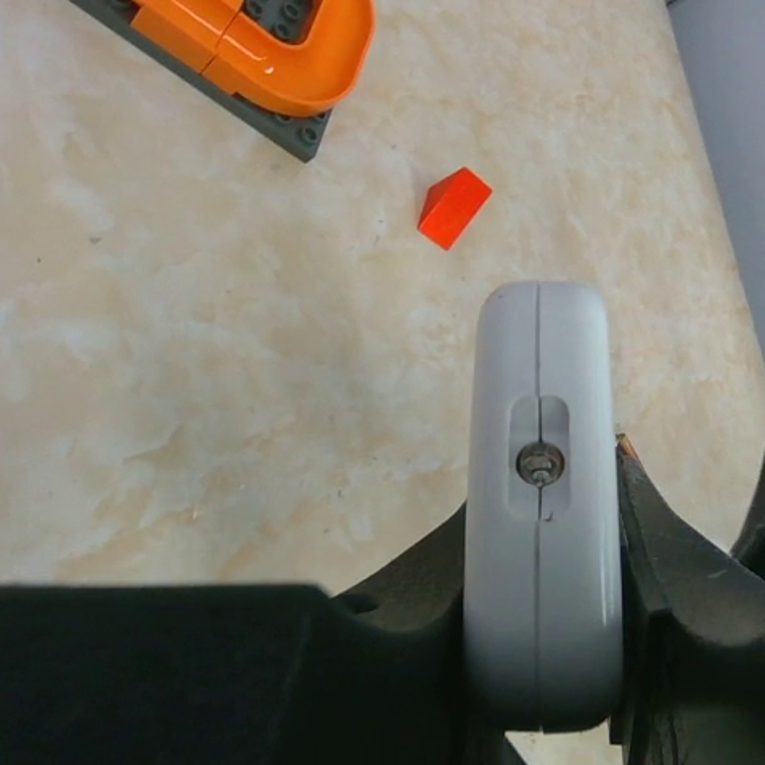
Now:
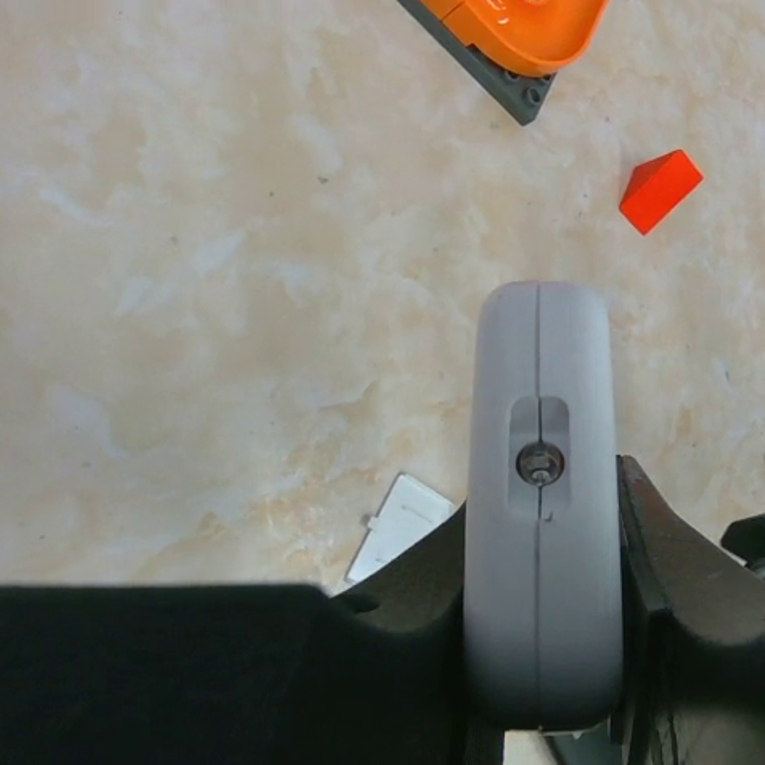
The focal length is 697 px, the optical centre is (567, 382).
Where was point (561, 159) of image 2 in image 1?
[350, 190]
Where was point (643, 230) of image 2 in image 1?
[445, 246]
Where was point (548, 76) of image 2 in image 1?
[323, 114]
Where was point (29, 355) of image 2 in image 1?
out of view
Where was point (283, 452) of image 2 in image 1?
[89, 507]
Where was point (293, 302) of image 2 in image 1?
[78, 362]
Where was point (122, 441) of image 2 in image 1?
out of view
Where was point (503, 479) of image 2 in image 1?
moved
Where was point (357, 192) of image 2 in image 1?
[134, 247]
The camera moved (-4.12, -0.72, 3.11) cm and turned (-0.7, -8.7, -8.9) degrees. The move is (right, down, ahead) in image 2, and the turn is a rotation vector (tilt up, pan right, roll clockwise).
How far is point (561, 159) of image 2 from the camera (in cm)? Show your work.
In image 1: (350, 190)
Lens distortion: small
Without the rotation = (350, 190) rotated by (0.7, 8.7, 8.9) degrees = (492, 165)
Parallax in x = 492 - 561 = -69 px
Pixels from centre = 492 - 567 = -75 px
Depth = (focal length * move right - pixels from centre * move ahead) / parallax = (697 * (-4.12) - (-75) * 3.11) / (-69) = (-2871.64 - (-233.25)) / (-69) = -2638.39 / (-69) = 38.2 cm
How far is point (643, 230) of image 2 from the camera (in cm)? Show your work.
In image 1: (445, 246)
Lens distortion: small
Without the rotation = (445, 246) rotated by (0.7, 8.7, 8.9) degrees = (574, 230)
Parallax in x = 574 - 643 = -69 px
Pixels from centre = 574 - 567 = 7 px
Depth = (focal length * move right - pixels from centre * move ahead) / parallax = (697 * (-4.12) - 7 * 3.11) / (-69) = (-2871.64 - 21.77) / (-69) = -2893.41 / (-69) = 41.9 cm
